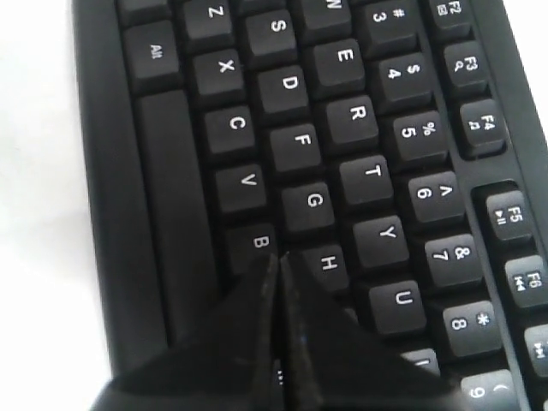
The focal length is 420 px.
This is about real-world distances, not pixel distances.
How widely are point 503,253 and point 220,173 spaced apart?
0.285 feet

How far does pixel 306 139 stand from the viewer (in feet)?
0.428

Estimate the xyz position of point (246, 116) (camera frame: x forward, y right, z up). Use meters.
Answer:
(0.132, -0.008, 0.023)

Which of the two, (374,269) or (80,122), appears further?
(80,122)

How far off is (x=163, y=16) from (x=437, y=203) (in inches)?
4.13

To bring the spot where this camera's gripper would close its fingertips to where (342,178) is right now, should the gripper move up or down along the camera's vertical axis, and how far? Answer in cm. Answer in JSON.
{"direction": "up", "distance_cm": 3.7}

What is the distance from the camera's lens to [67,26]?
0.159m

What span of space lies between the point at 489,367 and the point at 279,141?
0.289 ft

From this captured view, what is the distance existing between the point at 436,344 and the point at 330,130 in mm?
69

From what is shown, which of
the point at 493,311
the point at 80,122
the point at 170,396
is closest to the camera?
the point at 170,396

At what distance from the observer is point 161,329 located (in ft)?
0.413

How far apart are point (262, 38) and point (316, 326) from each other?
0.309 ft

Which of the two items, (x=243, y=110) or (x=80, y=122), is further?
(x=80, y=122)

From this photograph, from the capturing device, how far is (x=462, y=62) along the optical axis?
0.132 meters

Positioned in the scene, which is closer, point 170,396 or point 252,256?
point 170,396

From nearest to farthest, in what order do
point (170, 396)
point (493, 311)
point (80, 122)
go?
point (170, 396), point (493, 311), point (80, 122)

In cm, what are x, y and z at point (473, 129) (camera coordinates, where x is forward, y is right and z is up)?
(12.9, 6.1, 1.8)

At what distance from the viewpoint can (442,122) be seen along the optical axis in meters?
0.132

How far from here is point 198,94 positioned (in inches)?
5.27

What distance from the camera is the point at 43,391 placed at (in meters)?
0.139

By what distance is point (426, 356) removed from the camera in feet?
0.394

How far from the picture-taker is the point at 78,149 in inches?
5.96

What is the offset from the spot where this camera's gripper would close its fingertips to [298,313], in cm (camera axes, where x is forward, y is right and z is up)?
(-3.8, 0.3, 0.9)

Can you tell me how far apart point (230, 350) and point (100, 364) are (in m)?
0.095

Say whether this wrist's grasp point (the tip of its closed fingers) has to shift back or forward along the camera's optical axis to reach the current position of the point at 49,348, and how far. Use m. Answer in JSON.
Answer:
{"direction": "forward", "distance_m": 0.021}

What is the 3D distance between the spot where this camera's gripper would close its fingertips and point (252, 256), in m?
0.016

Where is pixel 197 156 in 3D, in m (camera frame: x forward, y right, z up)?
(0.132, -0.024, 0.010)
